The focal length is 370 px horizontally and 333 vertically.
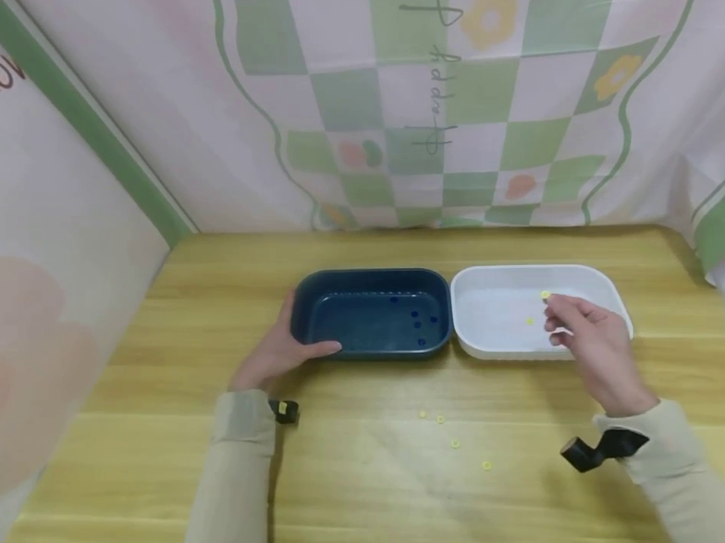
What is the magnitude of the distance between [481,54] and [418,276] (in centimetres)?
36.3

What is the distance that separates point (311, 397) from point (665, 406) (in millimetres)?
428

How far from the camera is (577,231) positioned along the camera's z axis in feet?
2.27

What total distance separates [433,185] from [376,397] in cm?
37.8

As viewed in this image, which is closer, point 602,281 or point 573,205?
point 602,281

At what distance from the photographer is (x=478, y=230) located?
0.74 metres

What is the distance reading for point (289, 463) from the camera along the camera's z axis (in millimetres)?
493

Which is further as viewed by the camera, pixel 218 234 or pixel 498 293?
pixel 218 234

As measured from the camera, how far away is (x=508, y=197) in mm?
600

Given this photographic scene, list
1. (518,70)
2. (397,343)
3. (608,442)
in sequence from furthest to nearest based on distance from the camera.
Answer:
(397,343), (518,70), (608,442)

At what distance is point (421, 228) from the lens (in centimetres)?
75.9

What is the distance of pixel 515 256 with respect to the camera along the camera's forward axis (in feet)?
2.21

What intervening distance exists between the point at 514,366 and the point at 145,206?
2.425 ft

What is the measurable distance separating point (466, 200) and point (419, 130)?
20.1cm

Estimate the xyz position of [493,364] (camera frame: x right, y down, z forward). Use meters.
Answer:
(0.200, 0.158, 0.544)

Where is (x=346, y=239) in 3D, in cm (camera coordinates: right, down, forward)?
(-3.2, -7.5, 76.5)

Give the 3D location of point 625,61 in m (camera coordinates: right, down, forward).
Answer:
(0.312, -0.278, 0.411)

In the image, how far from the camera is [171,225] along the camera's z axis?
0.79 meters

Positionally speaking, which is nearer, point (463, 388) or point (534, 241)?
point (463, 388)

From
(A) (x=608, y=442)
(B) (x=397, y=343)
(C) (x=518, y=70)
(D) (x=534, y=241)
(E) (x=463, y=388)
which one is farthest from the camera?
(D) (x=534, y=241)

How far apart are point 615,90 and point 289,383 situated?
0.64m

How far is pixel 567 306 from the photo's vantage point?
39.6 cm

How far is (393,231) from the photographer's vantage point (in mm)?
760
